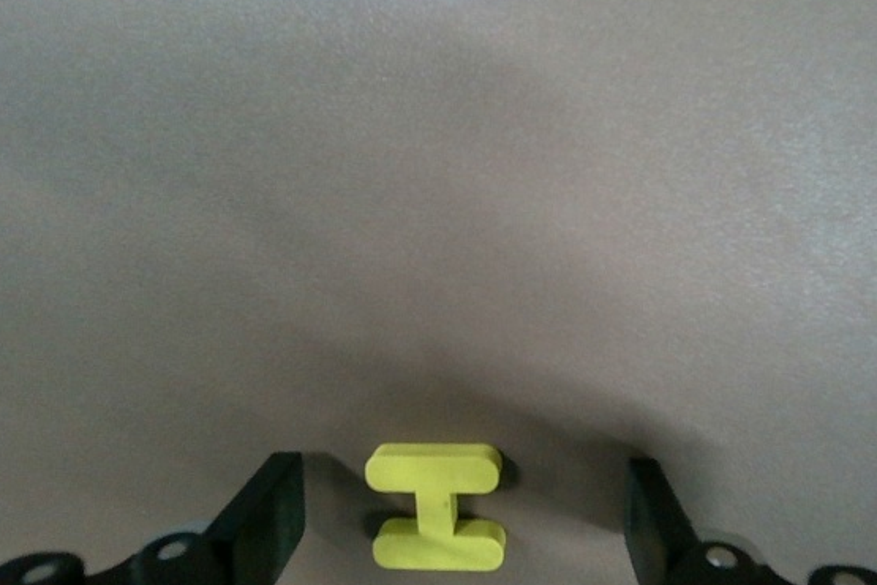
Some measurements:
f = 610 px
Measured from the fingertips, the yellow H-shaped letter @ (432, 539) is 23 millimetres away.
